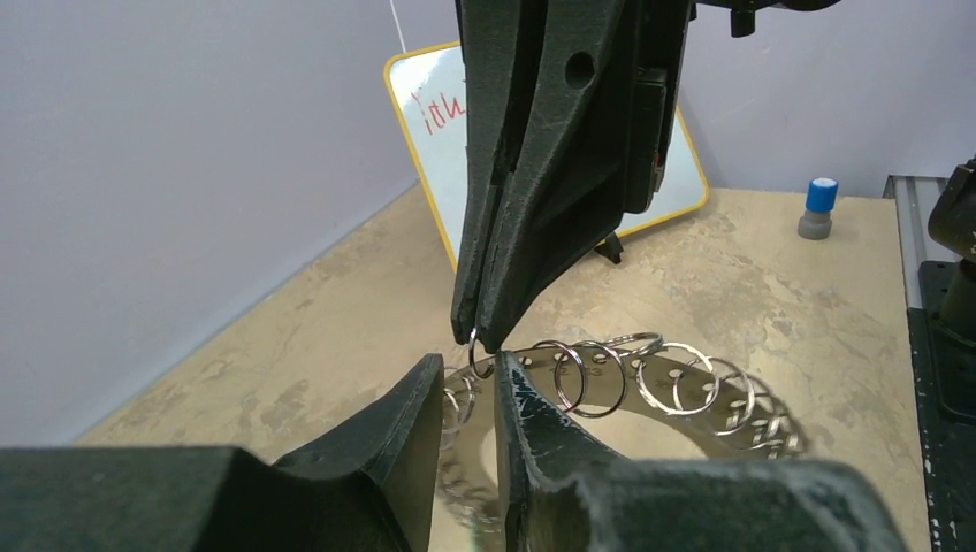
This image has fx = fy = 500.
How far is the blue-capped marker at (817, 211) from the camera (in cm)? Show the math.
True span ≈ 6.9 cm
Edges: (812, 239), (823, 178)
Span in pixels = √((823 - 812)² + (239 - 178)²) = 62 px
Distance from the camera = focal length × true span / span in pixels = 500 × 6.9 / 62 = 55.6 cm
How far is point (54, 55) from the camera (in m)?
0.477
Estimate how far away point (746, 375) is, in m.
0.422
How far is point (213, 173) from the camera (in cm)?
62.4
